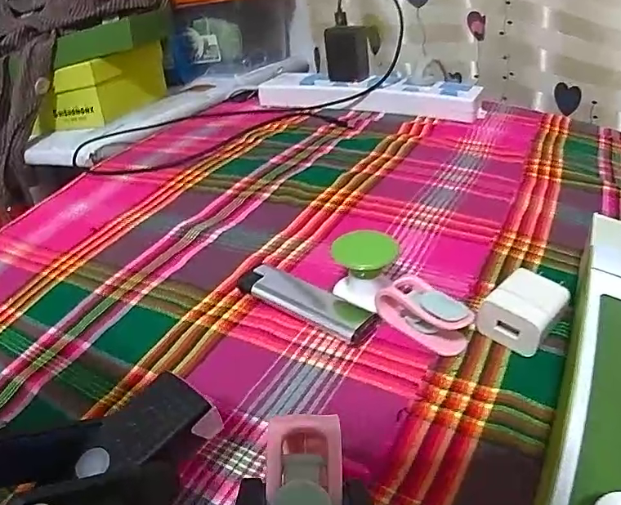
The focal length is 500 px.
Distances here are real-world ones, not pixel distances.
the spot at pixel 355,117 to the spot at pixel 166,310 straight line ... 13.5 inches
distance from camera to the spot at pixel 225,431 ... 7.6 inches
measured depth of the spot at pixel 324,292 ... 9.8 inches
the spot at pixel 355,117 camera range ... 20.9 inches
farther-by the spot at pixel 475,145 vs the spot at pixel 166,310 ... 6.7 inches
